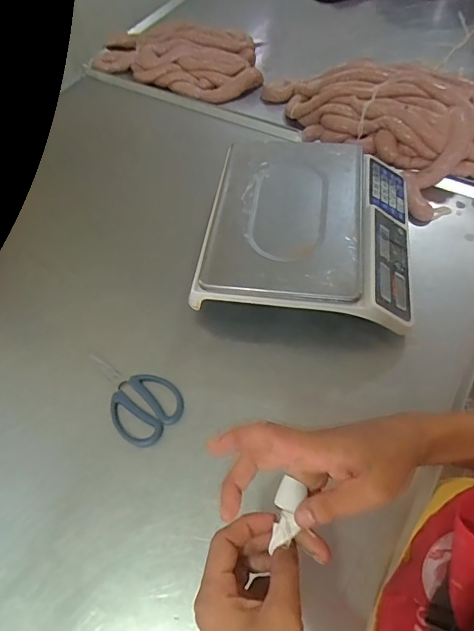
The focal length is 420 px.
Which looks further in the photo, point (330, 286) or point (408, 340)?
point (408, 340)

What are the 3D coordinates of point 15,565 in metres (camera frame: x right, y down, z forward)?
(-0.271, 0.307, 0.512)

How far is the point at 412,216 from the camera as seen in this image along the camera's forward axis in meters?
0.735

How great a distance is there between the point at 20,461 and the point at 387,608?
0.481 meters

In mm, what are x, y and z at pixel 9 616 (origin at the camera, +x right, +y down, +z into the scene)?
(-265, 351, 485)

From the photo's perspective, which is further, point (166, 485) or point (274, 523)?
point (166, 485)

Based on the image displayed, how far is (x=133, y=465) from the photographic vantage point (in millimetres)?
565

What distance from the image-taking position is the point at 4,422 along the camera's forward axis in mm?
637

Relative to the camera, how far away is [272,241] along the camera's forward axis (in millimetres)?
618

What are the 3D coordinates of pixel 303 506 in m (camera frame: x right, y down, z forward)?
(0.051, 0.146, 0.320)

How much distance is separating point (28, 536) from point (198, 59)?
3.197 ft

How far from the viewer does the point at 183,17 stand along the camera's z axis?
987 mm

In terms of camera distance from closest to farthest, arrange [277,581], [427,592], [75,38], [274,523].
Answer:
[277,581], [274,523], [427,592], [75,38]

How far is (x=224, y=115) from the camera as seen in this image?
35.63 inches

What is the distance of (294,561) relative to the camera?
305 mm

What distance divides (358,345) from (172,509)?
1.153 feet

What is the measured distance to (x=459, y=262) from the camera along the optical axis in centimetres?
70.6

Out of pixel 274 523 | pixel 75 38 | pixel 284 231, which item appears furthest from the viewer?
pixel 75 38

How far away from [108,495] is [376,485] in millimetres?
384

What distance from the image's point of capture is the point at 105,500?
1.798ft

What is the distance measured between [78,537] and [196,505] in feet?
0.500

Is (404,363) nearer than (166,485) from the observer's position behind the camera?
No

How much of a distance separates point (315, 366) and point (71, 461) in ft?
1.224
